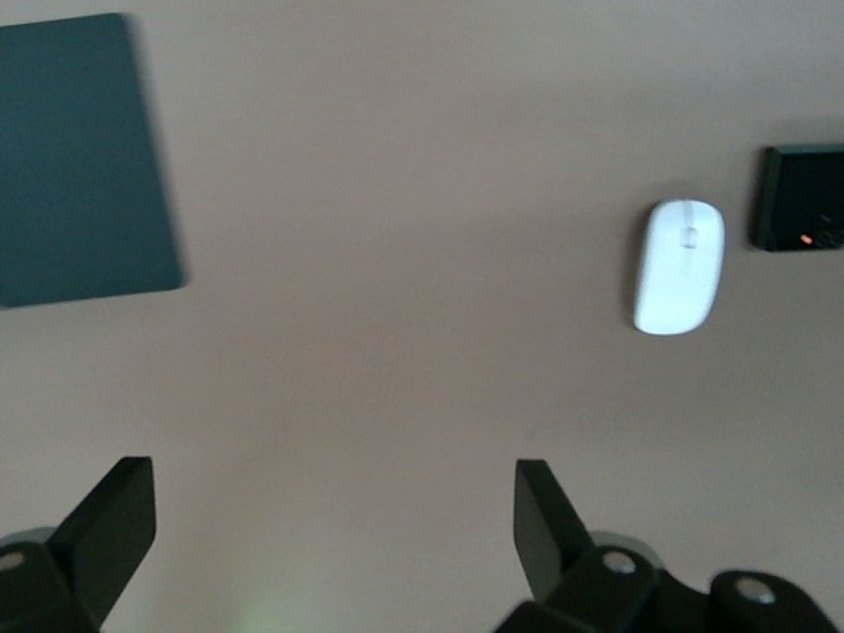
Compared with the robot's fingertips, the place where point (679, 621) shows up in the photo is lower.
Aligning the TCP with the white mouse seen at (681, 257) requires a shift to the right.
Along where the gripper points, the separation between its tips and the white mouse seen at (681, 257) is 31.3 cm.
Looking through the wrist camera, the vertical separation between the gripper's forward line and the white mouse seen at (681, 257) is 3.7 cm up.
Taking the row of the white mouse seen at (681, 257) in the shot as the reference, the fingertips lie below it.
